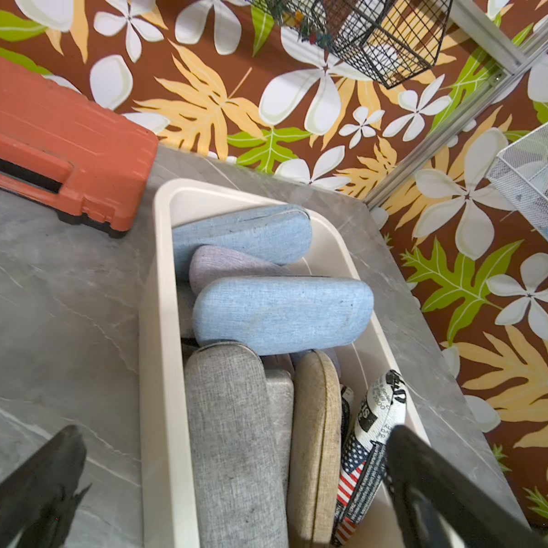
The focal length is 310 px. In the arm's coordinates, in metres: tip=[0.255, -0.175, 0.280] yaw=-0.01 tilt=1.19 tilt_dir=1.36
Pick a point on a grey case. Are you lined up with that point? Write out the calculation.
Grey case: pixel (234, 426)
Where the gripper would land, going straight down: (101, 503)
Gap right in the picture ≈ 0.048 m
Gap up in the picture ≈ 0.029 m
Picture right, in the arm's axes = (cos(yaw), sin(yaw)) = (cos(-0.01), sin(-0.01)) = (1.000, -0.010)
Picture up, in the arm's axes = (-sin(yaw), cos(yaw)) = (0.010, 1.000)
Move = gap right * picture right + gap up * picture up = 0.048 * (1.000, -0.010) + 0.029 * (0.010, 1.000) = (0.048, 0.029) m
Goal = tip + move = (0.255, -0.175) + (0.048, 0.029) = (0.303, -0.146) m
Distance to move = sqrt(0.048^2 + 0.029^2) = 0.056 m
Lined up (within 0.02 m)? 0.056 >= 0.02, so no
